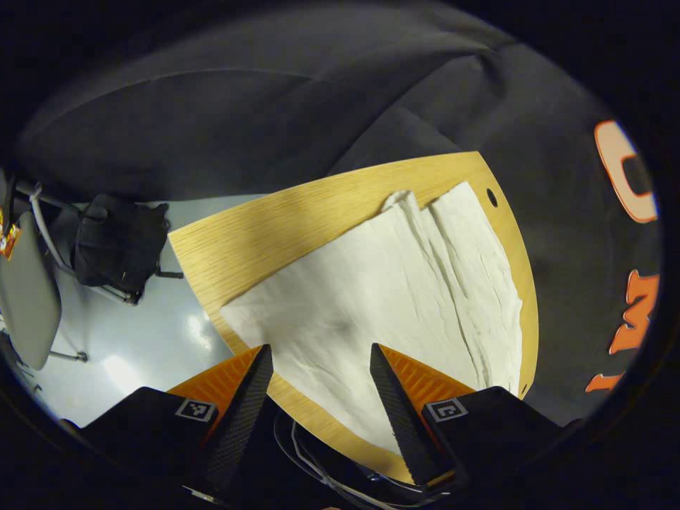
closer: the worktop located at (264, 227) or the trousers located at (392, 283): worktop
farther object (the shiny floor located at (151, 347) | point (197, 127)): shiny floor located at (151, 347)
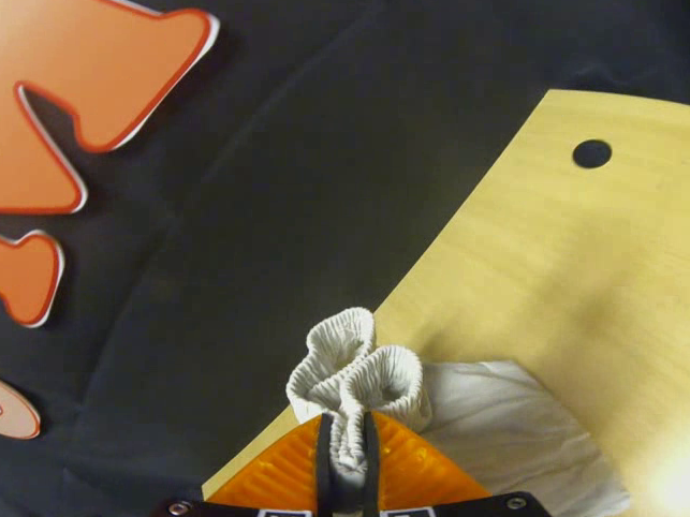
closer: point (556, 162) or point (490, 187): point (556, 162)
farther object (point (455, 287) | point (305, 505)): point (455, 287)
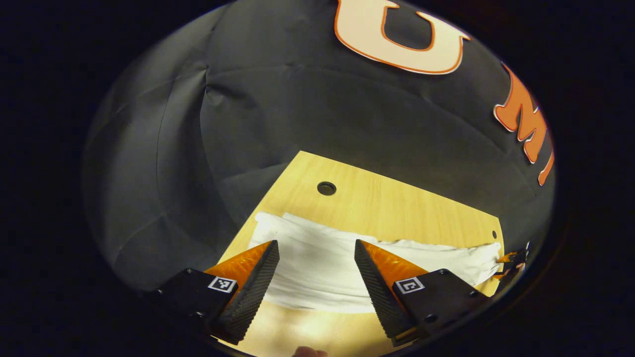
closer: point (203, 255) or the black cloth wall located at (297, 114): black cloth wall located at (297, 114)
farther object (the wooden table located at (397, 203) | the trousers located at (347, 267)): wooden table
